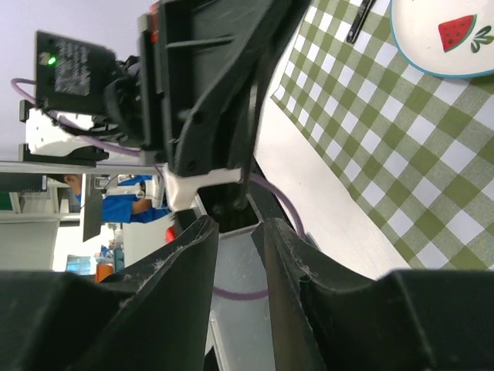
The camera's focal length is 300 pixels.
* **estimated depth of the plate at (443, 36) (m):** 0.300
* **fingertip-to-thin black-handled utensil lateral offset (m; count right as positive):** +0.149
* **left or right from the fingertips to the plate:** right
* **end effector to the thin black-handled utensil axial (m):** 0.340
